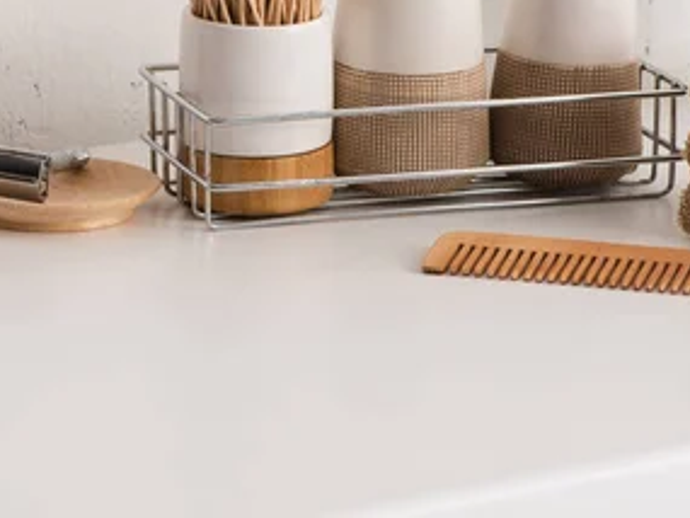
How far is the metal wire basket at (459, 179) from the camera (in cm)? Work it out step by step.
Edge pixels: (139, 138), (683, 141)
True span ≈ 27.8 cm
Apparent span = √((683 − 139)² + (141 − 138)²) = 544 px
Focal length ≈ 3250 px
Depth = focal length × true span / apparent span = 3250 × 27.8 / 544 = 166.1 cm
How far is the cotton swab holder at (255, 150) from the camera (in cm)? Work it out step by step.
Edge pixels: (255, 27), (255, 216)
True span ≈ 9.4 cm
Apparent span = 216 − 27 = 189 px
Depth = focal length × true span / apparent span = 3250 × 9.4 / 189 = 161.6 cm
